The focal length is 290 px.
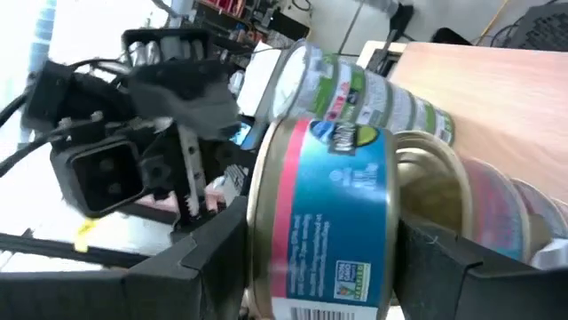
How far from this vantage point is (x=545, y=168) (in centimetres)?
22.5

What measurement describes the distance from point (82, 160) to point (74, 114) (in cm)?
6.6

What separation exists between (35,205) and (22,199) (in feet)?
0.364

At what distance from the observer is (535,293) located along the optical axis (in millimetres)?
45

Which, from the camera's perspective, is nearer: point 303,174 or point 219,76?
point 303,174

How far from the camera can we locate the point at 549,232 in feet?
0.443

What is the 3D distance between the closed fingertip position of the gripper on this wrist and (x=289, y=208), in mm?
28

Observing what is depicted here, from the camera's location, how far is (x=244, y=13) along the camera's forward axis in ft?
11.794

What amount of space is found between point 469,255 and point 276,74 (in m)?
1.053

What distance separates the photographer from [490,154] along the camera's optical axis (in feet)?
0.882

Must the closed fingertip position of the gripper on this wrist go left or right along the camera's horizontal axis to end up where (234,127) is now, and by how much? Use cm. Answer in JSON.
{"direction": "left", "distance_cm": 3.6}

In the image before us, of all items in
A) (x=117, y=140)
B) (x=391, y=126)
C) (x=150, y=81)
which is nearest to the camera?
(x=150, y=81)

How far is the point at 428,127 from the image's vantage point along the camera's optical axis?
0.287 m

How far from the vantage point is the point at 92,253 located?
70.4 centimetres

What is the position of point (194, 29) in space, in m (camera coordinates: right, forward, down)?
(-0.061, 0.185, -0.086)

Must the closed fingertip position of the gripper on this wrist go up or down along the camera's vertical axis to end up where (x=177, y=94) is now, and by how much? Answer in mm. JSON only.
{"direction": "up", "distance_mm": 59}

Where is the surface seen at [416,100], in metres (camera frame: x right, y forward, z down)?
(0.132, 0.295, -0.064)

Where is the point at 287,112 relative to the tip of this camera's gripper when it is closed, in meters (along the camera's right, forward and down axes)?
(-0.012, 0.144, -0.062)

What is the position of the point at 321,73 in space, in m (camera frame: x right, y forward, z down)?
(0.029, 0.247, -0.077)

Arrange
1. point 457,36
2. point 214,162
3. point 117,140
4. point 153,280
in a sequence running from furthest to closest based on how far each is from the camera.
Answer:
point 457,36 > point 214,162 > point 117,140 > point 153,280

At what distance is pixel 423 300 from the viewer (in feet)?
0.248

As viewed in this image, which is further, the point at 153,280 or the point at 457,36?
the point at 457,36

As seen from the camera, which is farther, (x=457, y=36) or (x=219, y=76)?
(x=457, y=36)

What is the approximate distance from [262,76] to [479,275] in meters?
1.156

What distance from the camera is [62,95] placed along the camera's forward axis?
21.7 cm

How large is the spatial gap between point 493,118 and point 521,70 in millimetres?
48

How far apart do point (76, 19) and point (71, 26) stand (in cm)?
9.6
